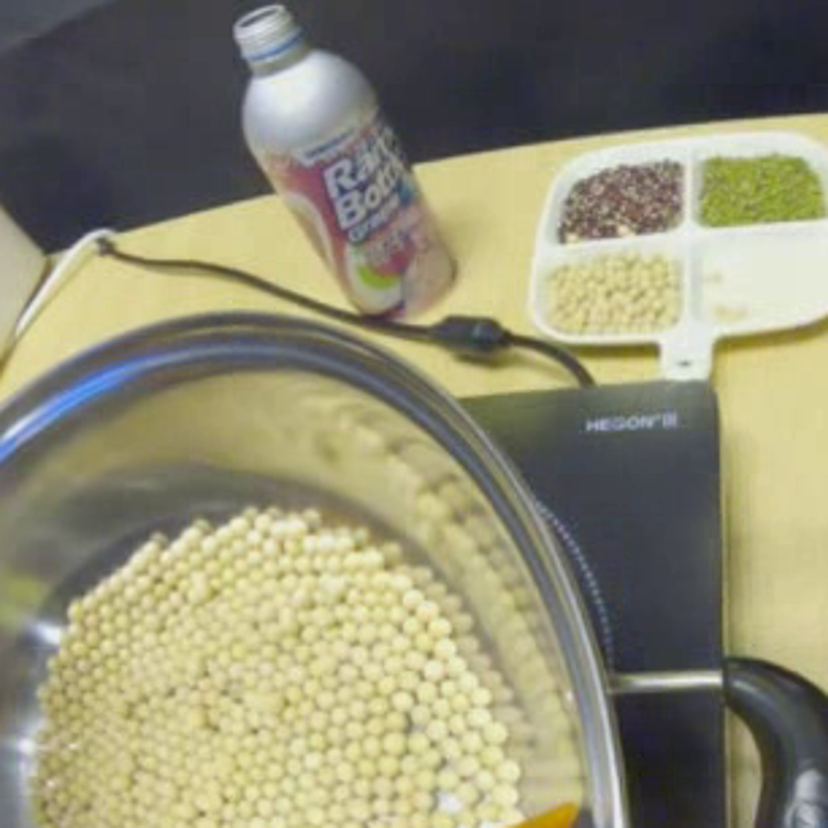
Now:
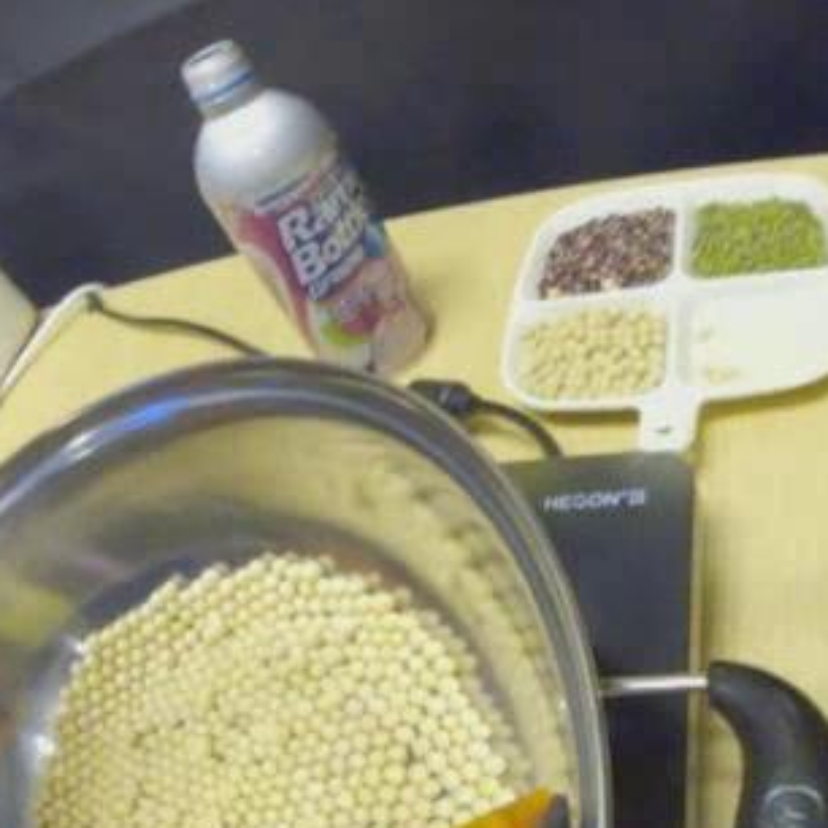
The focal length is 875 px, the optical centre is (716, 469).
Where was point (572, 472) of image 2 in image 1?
[605, 398]
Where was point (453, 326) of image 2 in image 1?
[476, 267]
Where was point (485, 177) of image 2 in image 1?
[496, 129]
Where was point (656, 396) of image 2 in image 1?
[673, 332]
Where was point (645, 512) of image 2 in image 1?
[677, 433]
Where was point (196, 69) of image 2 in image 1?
[247, 30]
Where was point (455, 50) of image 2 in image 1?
[469, 8]
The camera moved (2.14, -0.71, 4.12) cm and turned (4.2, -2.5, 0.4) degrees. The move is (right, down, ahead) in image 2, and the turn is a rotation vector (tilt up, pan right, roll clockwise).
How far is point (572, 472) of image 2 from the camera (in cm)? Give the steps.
Same point in image 1: (605, 398)
Lens distortion: too large to triangulate
Depth by eye: about 28.1 cm
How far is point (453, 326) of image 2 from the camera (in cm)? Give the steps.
Same point in image 1: (476, 267)
Lens distortion: too large to triangulate
Depth by eye: about 41.9 cm
